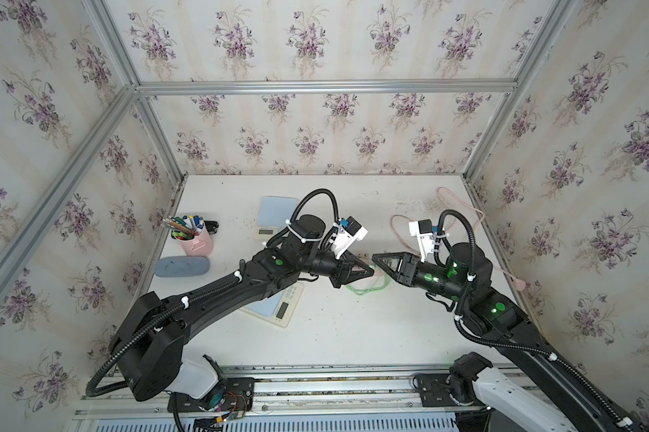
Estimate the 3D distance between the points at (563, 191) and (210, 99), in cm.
109.0
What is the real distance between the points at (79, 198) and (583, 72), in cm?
129.0
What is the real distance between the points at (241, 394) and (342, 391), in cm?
24.5
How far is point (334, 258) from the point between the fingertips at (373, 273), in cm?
11.0
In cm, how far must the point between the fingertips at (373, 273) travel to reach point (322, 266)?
13.5
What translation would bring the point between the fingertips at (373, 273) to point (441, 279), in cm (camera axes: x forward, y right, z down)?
-10.9, 11.3, -1.1
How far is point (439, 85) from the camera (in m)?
0.99
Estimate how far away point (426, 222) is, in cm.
64.9
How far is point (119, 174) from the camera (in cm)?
90.3
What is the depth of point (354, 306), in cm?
88.7
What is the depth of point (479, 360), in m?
0.67
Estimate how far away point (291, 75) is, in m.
0.97
